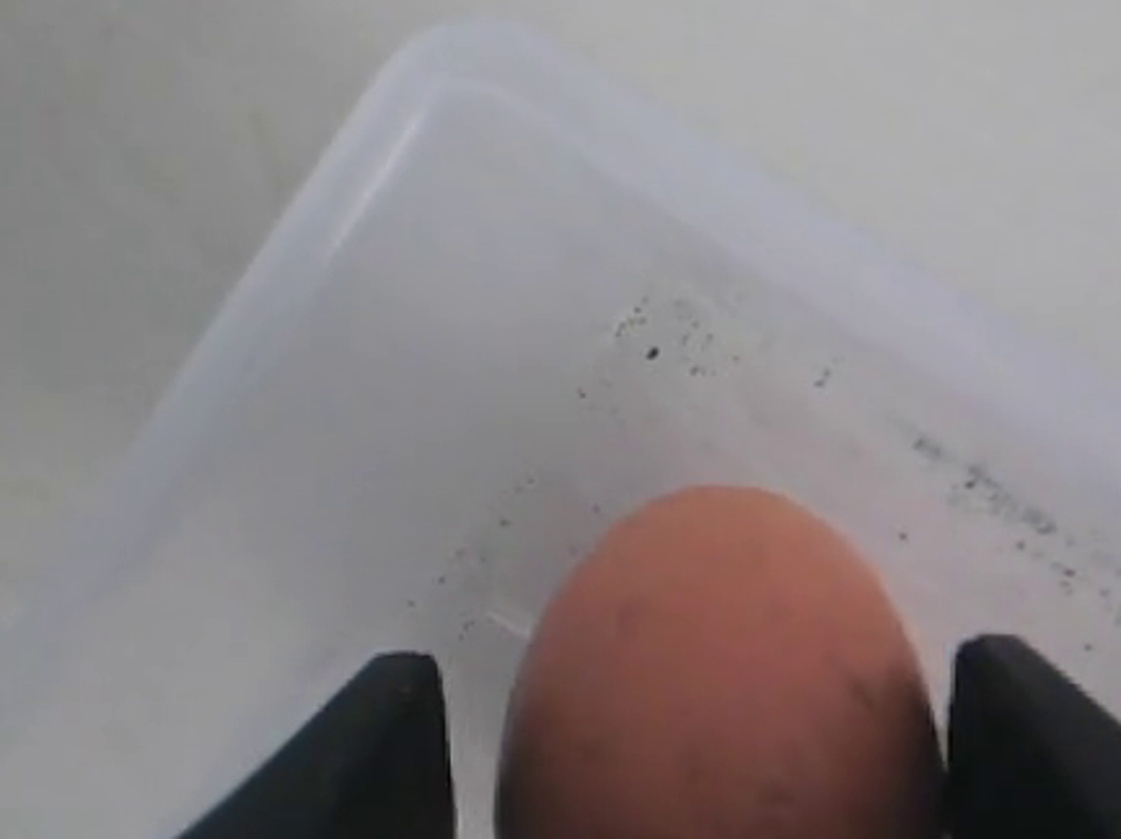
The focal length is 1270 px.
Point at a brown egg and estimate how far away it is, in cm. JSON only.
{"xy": [721, 822], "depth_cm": 10.4}
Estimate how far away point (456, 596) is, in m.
0.166
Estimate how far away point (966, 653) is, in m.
0.112
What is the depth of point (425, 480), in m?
0.170
